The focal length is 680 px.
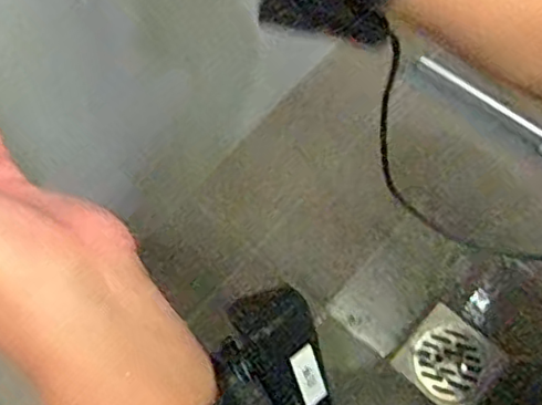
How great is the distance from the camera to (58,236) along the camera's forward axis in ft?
0.763

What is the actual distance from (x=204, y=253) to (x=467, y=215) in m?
0.321

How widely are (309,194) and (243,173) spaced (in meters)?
0.084

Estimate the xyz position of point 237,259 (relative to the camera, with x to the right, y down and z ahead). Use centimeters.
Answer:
(-4.0, 6.7, 81.3)

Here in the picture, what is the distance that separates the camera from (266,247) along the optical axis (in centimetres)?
82.2

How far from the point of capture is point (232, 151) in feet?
2.732

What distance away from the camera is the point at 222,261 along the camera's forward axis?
0.806 metres

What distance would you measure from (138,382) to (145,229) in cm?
55.4

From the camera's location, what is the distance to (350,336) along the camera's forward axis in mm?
797

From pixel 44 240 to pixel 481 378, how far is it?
0.670 metres

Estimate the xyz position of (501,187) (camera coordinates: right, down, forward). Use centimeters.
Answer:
(27.3, -1.8, 82.6)

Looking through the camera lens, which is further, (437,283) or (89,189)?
(437,283)

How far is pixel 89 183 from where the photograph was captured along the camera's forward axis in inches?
29.36

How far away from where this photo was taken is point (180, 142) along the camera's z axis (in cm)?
81.4

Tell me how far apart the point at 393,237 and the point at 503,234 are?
128mm

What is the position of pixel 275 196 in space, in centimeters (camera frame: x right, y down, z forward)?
(0.6, -0.8, 83.6)

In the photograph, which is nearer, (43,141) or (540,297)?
(43,141)

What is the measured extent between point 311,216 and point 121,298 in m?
0.607

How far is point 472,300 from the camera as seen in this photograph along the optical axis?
2.692 ft

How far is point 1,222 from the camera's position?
224mm
